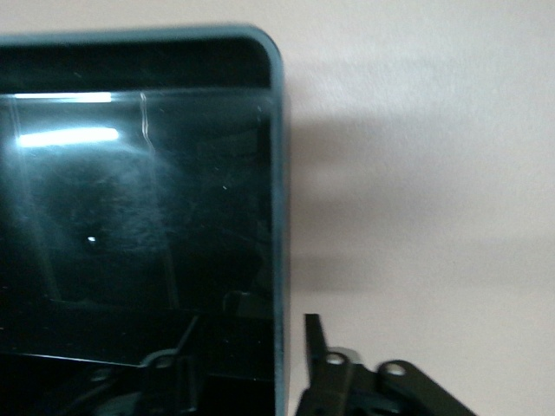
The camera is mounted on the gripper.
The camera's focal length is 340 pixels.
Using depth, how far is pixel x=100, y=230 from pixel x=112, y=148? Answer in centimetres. Roughly 6 centimetres in a straight line.
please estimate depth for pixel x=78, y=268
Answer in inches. It's about 10 inches away.
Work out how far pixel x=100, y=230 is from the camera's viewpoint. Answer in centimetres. Close to 24 centimetres.
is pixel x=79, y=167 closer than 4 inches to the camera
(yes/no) No.
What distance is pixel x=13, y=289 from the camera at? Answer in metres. Close to 0.27 metres.
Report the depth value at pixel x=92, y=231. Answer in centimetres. It's 24 centimetres away.
